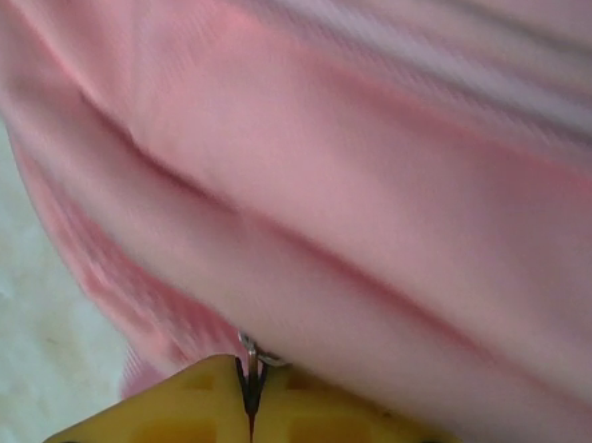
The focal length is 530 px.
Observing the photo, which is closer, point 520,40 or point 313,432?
point 313,432

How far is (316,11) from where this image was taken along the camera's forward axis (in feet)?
0.44

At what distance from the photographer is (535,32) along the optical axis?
0.13 metres

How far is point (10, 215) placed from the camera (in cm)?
19.0

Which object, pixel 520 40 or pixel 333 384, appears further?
pixel 520 40

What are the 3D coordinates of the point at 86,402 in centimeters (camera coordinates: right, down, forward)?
(-7.3, 6.3, 18.1)

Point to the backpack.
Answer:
(384,154)

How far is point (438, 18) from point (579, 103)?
0.04 meters

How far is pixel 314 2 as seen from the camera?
0.13 m

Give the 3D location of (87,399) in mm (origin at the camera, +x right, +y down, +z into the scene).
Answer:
(-73, 62, 181)

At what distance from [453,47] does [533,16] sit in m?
0.02

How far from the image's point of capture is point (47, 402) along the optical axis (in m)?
0.18

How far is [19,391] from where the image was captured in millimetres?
187

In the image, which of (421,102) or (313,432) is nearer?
(313,432)

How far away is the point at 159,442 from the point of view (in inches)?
2.80

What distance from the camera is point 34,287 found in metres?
0.19

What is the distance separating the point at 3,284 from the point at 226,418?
156mm

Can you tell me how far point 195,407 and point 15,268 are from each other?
0.15 metres
